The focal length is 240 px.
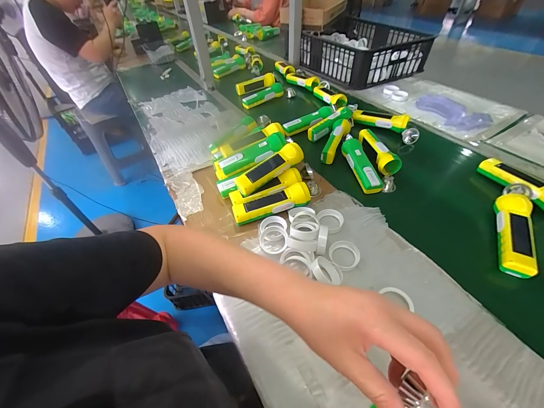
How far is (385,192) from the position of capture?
56.3 cm

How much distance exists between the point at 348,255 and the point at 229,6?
2459 mm

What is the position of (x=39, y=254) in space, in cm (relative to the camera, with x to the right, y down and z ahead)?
(-19.3, 4.2, 19.8)

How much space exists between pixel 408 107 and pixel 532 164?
0.372 metres

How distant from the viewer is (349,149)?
62.6 centimetres

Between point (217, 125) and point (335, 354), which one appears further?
point (217, 125)

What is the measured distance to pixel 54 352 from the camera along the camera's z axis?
6.42 inches

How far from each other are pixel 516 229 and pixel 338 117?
19.58 inches

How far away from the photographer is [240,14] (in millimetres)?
2015

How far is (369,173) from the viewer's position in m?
0.557

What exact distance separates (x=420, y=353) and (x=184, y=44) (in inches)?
75.17

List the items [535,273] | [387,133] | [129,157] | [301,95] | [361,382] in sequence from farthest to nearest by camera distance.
[129,157] → [301,95] → [387,133] → [535,273] → [361,382]

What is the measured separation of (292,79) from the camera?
1.035m

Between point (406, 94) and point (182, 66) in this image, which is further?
point (182, 66)

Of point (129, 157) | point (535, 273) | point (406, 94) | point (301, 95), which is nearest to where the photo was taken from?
point (535, 273)

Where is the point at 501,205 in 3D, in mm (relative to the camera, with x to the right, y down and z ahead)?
(451, 3, 471)

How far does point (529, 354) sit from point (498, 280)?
0.128 meters

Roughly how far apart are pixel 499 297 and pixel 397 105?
0.689m

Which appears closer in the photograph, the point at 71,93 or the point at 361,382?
the point at 361,382

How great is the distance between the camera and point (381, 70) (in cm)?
94.0

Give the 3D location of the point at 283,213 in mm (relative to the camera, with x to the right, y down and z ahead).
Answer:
(26, 21, 513)

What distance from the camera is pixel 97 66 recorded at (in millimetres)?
1410

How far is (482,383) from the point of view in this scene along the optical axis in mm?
300
